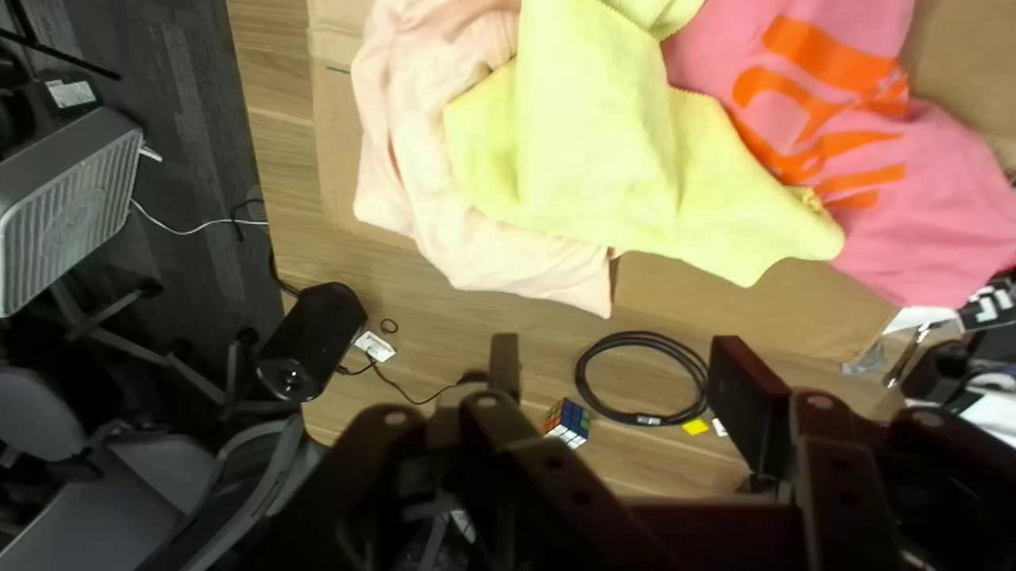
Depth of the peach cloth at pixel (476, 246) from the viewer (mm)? 402 millimeters
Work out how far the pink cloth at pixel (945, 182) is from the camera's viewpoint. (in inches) 14 inches
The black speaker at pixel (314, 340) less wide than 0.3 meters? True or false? true
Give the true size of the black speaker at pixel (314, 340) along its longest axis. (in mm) 202 millimeters
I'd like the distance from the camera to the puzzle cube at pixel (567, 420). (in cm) 99 centimeters
